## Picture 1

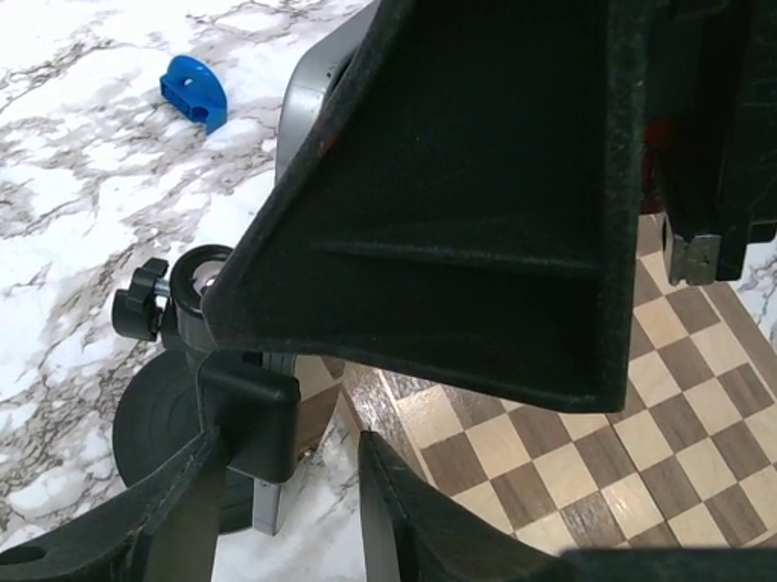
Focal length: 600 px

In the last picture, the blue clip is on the left.
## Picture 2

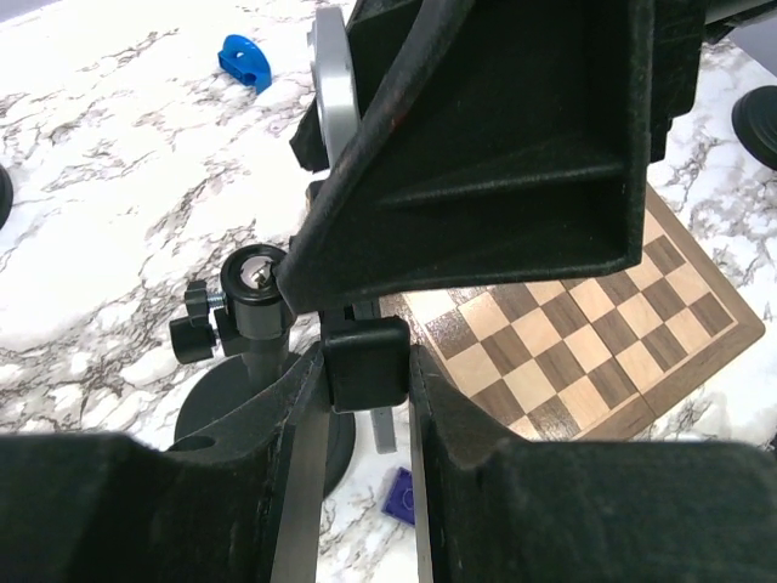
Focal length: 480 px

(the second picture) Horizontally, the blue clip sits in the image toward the left.
